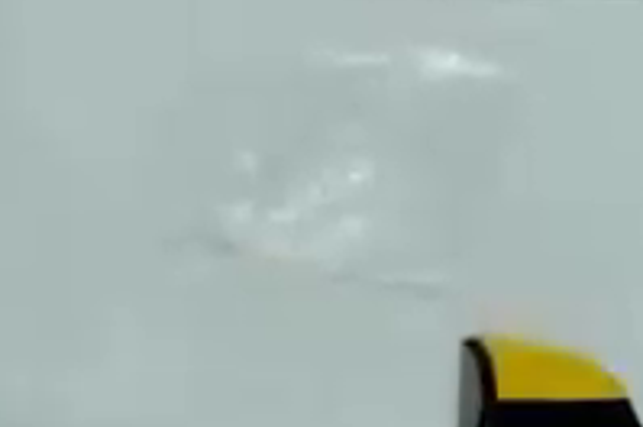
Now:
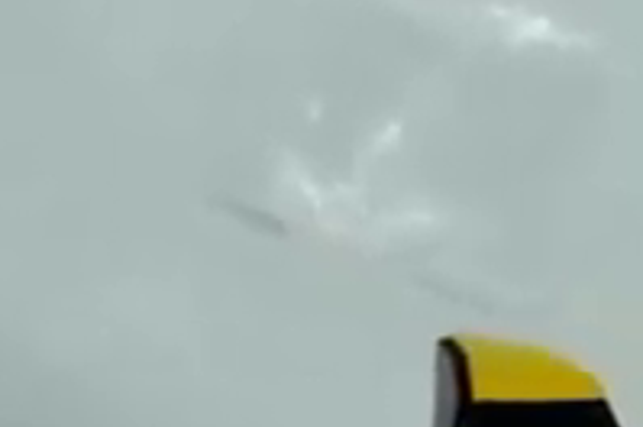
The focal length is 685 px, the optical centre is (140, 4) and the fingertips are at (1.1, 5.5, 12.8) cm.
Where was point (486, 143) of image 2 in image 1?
[421, 169]
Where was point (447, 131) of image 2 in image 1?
[386, 162]
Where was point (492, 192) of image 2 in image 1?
[429, 209]
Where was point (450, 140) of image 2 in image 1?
[389, 171]
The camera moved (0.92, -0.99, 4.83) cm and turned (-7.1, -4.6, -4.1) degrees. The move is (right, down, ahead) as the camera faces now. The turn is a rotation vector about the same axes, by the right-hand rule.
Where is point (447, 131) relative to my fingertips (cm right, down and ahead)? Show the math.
Match in image 1: (386, 162)
Lens distortion: large, but it has little effect on this depth
Corrected for the turn = (386, 162) rotated by (7.1, 4.6, 4.1) degrees = (435, 97)
Parallax in y = 97 − 131 = -34 px
Pixels from centre = 97 − 4 = 93 px
Depth = (focal length × move down − pixels from centre × move ahead) / parallax = (685 × (-0.99) − 93 × 4.83) / (-34) = (-678.15 − 449.19) / (-34) = -1127.34 / (-34) = 33.2 cm
Right of the camera ≈ 16.2 cm
Down from the camera ≈ 6.7 cm
Offset = (right, down, depth) − fingertips = (16.2, 6.7, 33.2) − (1.1, 5.5, 12.8) = (15.1, 1.2, 20.4) cm
Would closing now pinch that exact spot? no
